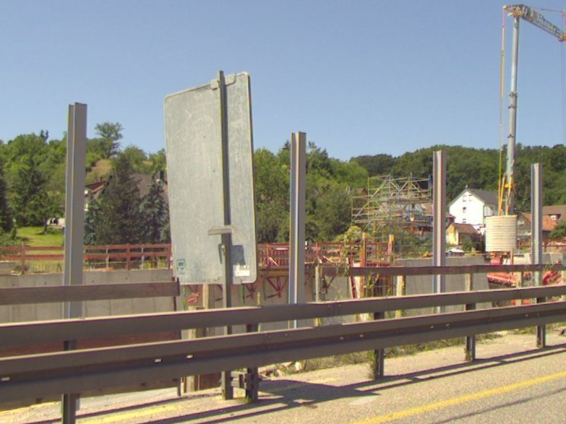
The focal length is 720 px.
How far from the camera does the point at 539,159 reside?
853 inches

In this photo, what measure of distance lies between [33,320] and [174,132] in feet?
9.90

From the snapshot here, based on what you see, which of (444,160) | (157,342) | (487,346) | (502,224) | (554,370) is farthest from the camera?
(502,224)

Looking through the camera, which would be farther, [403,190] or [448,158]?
[403,190]

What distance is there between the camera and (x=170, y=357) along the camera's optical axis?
118ft

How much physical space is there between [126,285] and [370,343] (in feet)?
8.86

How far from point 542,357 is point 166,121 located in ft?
19.6

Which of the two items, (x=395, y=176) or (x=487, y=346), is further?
(x=395, y=176)

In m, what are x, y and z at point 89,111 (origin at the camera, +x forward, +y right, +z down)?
(11.24, -3.08, -1.53)

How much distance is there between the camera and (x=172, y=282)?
282 inches

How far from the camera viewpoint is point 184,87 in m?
7.70

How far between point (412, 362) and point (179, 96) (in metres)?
4.42

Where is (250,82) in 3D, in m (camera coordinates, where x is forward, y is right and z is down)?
(7.11, -0.33, -1.23)

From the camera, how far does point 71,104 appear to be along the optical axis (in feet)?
36.7

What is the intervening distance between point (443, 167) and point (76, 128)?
10022 mm

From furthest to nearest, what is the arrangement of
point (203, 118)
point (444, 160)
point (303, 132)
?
point (444, 160), point (303, 132), point (203, 118)

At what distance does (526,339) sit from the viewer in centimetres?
1174

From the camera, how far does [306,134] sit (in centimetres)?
1464

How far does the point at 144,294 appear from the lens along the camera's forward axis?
6.94 metres

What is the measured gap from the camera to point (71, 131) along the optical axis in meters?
11.2

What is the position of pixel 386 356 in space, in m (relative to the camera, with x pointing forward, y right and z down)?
(9.93, 1.41, 1.91)

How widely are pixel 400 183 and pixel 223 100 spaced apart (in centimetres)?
5713

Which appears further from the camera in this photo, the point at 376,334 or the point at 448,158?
the point at 448,158
